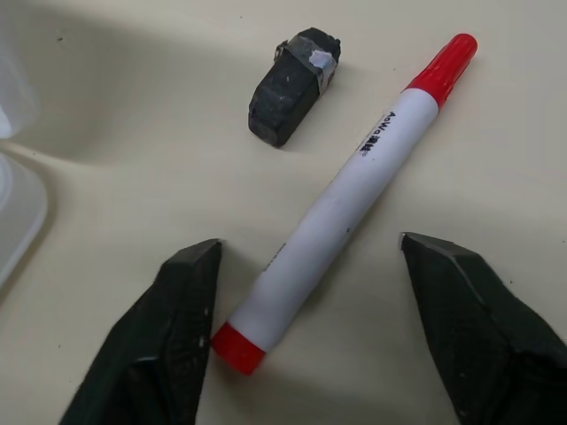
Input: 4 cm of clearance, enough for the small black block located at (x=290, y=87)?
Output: Yes
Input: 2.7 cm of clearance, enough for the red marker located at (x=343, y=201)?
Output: Yes
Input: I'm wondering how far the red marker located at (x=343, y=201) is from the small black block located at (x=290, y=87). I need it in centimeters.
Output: The distance of the small black block located at (x=290, y=87) from the red marker located at (x=343, y=201) is about 3.7 cm.
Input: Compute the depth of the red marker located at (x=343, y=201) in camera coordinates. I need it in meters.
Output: The camera is separated from the red marker located at (x=343, y=201) by 0.095 m.
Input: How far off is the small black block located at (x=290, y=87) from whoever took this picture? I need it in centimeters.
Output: Seen from the camera, the small black block located at (x=290, y=87) lies at a depth of 10.1 cm.
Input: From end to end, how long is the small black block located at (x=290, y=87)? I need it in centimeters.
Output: The length of the small black block located at (x=290, y=87) is about 3.8 cm.
